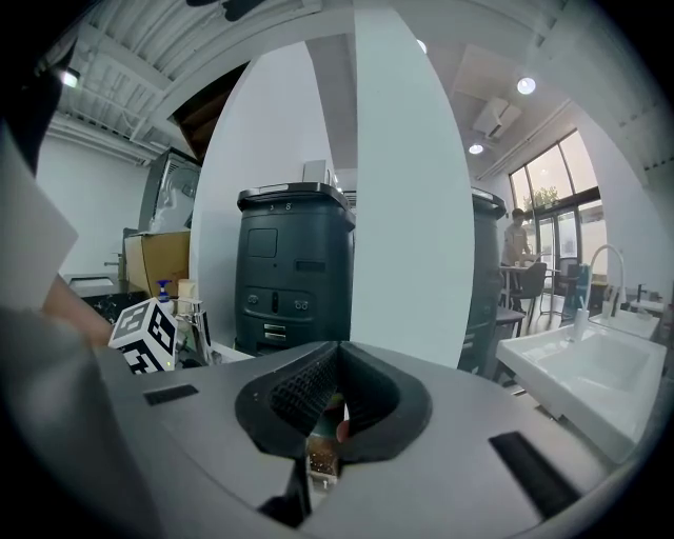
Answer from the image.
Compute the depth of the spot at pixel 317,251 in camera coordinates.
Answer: Depth: 62.4 cm.
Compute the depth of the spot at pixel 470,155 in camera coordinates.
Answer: Depth: 331.3 cm.
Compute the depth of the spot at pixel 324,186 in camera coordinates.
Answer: Depth: 58.4 cm.
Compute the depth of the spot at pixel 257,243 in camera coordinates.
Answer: Depth: 65.2 cm.
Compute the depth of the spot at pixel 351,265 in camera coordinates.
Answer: Depth: 73.7 cm.
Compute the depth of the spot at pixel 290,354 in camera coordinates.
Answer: Depth: 8.8 cm.
